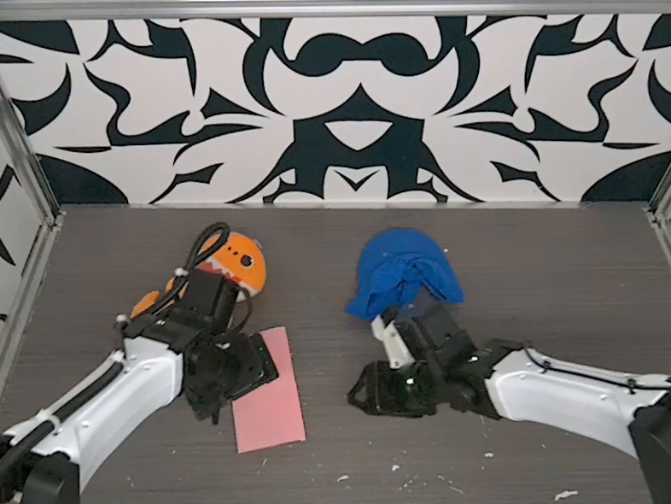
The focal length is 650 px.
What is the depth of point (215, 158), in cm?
120.3
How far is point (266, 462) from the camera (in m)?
0.92
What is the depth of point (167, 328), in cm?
65.3
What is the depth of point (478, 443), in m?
0.94
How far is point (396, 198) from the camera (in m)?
1.28
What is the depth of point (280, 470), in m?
0.91
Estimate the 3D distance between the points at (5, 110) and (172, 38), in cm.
32.4
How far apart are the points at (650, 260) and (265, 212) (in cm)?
73.8
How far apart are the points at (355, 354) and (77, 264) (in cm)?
54.8
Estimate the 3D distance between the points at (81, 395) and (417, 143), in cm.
81.9
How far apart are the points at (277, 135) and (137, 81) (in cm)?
25.3
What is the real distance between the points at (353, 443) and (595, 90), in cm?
71.9
